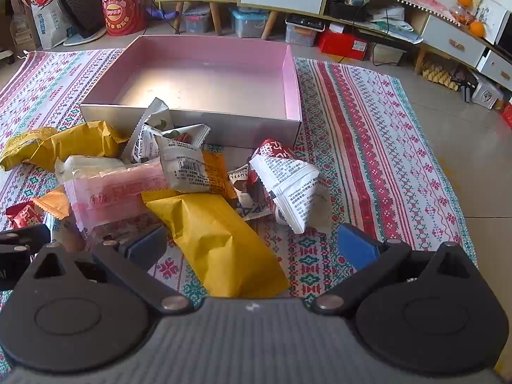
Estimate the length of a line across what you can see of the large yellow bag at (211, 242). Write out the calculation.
Real size: about 5.1 cm
Opposite edges: (187, 260), (244, 220)
Apparent size = sqrt((244 - 187)^2 + (260 - 220)^2) = 70 px
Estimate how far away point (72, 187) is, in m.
0.16
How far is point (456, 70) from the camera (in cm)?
122.0
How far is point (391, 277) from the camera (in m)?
0.07
